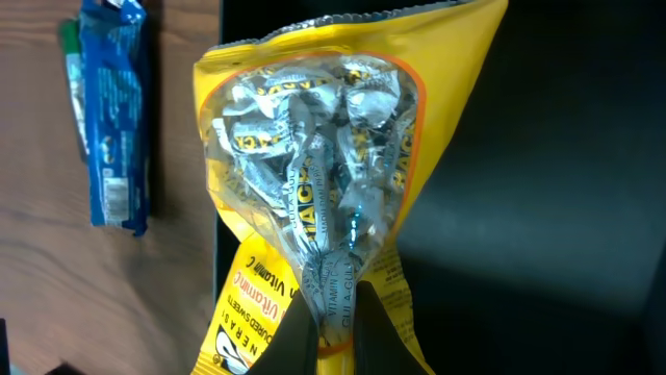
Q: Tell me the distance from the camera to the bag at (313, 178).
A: 3.3in
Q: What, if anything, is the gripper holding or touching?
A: The gripper appears to be pinching a yellow bag with a clear window.
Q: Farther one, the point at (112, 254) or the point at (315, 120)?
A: the point at (112, 254)
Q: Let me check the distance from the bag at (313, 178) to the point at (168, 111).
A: 9.2in
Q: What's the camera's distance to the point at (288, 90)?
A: 3.5in
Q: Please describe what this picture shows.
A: The picture shows a yellow bag of wrapped sweets with a clear window at the tips of a dark gripper, above a black surface, with a blue packet lying on a brown wooden surface to the left.
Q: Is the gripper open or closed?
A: The gripper's fingers appear to be almost closed.
